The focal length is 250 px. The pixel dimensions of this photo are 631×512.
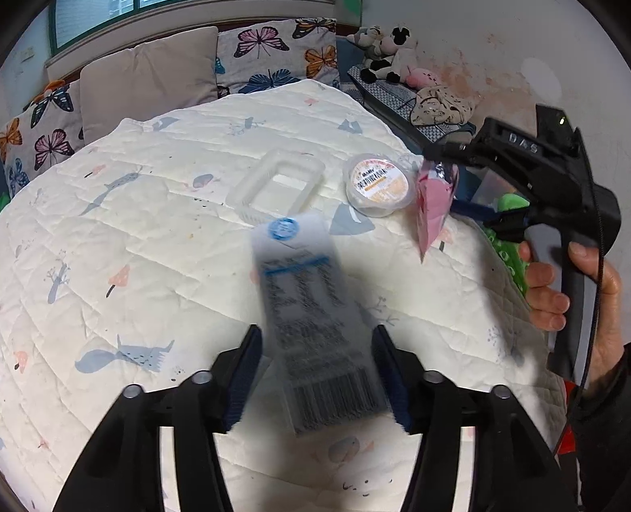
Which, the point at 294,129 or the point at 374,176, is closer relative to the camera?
the point at 374,176

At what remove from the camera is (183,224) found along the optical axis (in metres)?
0.20

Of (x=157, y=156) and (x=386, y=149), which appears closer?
(x=157, y=156)

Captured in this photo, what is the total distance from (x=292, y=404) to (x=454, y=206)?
241 millimetres

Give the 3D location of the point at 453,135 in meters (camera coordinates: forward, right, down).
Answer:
(0.782, 0.536, -0.479)

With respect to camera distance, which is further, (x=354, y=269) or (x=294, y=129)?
(x=294, y=129)

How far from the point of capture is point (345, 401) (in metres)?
0.14

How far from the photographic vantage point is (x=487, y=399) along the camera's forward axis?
59 mm

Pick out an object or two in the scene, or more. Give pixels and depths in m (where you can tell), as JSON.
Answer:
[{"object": "blurred milk carton", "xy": [316, 316], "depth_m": 0.173}, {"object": "round lidded cup", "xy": [378, 183], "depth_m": 0.225}, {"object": "clear plastic tray", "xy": [277, 183]}, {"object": "white quilt", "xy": [114, 243], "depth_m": 0.179}, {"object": "pink wrapper", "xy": [433, 203], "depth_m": 0.179}]

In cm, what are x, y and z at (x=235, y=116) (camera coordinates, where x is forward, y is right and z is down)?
(31.7, -11.8, -20.9)

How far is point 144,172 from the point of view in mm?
234

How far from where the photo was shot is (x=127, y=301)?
0.508 ft

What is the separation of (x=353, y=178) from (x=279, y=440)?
0.22 meters

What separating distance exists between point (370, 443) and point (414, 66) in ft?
4.35

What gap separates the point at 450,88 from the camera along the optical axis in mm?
832

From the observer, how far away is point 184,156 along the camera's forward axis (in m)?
0.25

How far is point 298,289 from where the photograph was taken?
0.18 meters

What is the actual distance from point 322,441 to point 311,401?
29 mm
